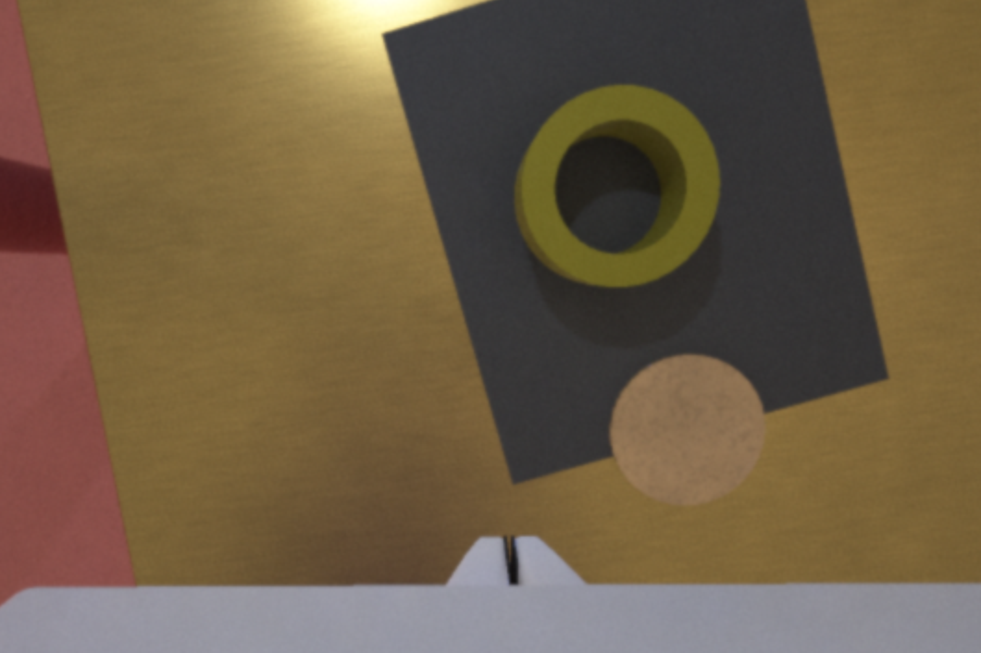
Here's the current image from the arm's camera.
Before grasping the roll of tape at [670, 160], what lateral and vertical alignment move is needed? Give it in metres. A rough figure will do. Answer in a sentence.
The sideways and vertical offset from the gripper's axis to the roll of tape is 0.11 m right and 0.13 m up.
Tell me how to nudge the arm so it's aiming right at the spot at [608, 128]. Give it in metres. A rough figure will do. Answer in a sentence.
To point right at the spot at [608, 128], I need to shift 0.08 m right and 0.15 m up.
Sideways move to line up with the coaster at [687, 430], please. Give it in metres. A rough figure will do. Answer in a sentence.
Lining my fingers up with the coaster takes a sideways move of 0.14 m right.
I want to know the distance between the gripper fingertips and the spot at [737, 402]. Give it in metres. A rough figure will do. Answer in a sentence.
The straight-line distance between the gripper tips and the spot at [737, 402] is 0.33 m.
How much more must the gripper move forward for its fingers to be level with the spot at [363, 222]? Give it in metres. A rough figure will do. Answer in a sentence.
Only counting the approach direction, the spot at [363, 222] is forward of the fingertip plane by 0.29 m.
